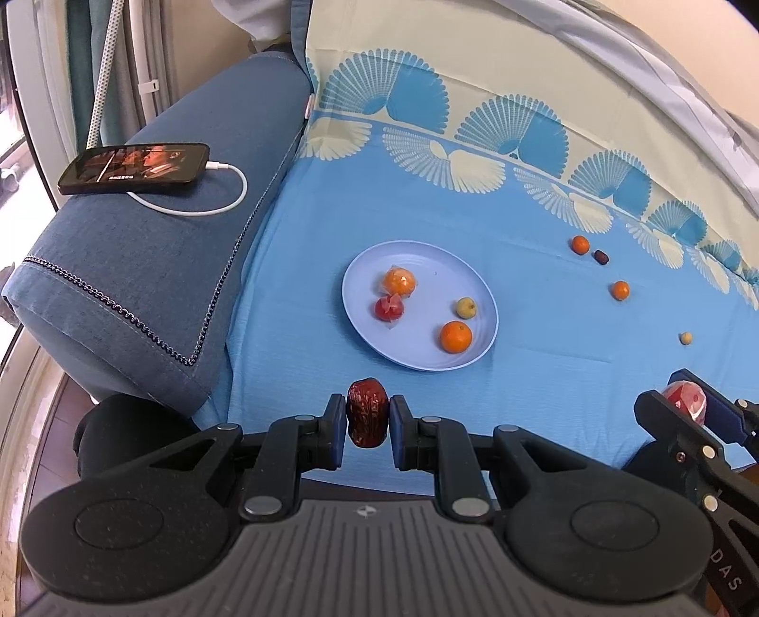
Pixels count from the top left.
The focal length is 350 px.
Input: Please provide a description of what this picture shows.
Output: A gripper holds a wrinkled, dark red item above a blue cloth on which a plate and several small, round, fruit-like items are placed, while a second gripper is partly visible at the right and a phone rests on blue-grey upholstery at the left.
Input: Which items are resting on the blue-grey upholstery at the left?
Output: A phone and a white cable.
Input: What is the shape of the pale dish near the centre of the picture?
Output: The dish is round.
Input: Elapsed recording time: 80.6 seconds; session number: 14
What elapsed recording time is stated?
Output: 80.6 seconds.
Input: Of the blue plate at (475, 280) and the red date at (366, 412), which has the smaller depth?
Output: The red date.
